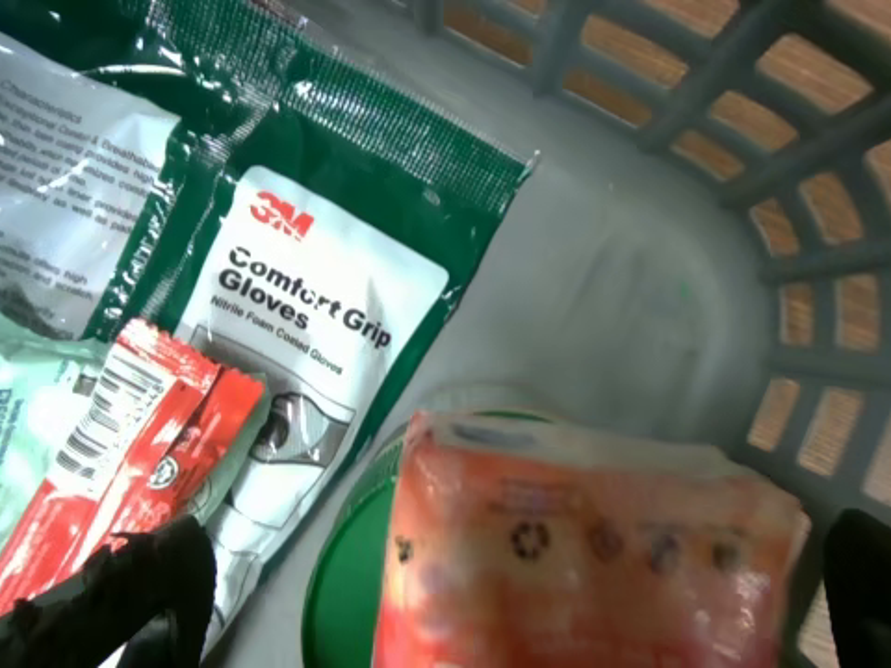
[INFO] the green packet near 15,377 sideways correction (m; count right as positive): -0.12
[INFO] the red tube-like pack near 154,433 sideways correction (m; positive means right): -0.09
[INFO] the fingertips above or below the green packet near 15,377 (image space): below
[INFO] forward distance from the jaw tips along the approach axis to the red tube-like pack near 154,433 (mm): 42
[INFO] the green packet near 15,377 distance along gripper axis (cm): 5
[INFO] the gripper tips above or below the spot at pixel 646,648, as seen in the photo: above
